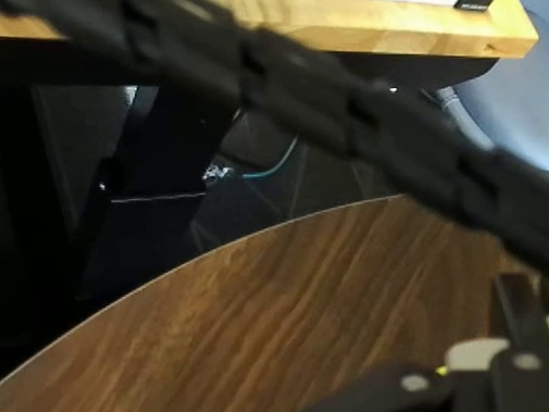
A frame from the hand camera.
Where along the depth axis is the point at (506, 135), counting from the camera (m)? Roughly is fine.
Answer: 1.5
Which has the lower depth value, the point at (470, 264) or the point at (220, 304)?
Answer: point at (220, 304)
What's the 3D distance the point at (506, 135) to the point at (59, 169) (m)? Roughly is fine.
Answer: 0.8
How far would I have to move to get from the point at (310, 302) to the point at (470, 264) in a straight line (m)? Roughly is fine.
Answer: 0.1
